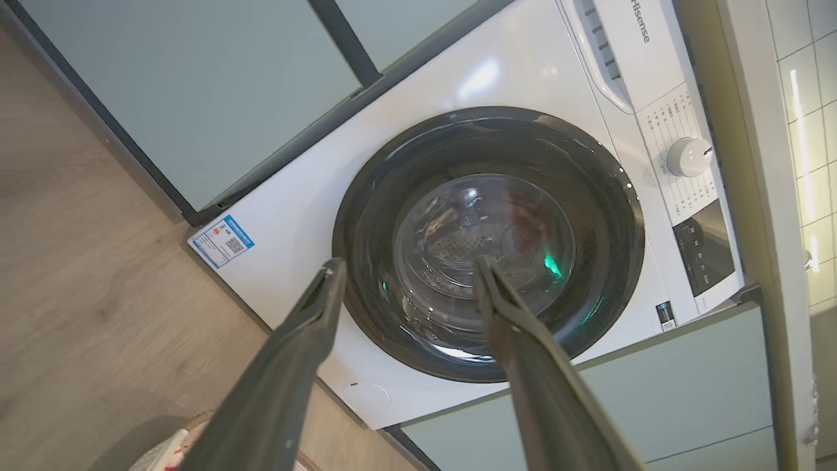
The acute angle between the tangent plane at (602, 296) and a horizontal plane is 82 deg.
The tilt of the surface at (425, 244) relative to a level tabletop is 84 deg.
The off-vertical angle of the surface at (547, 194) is 18 deg.
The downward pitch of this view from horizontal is 18 deg.
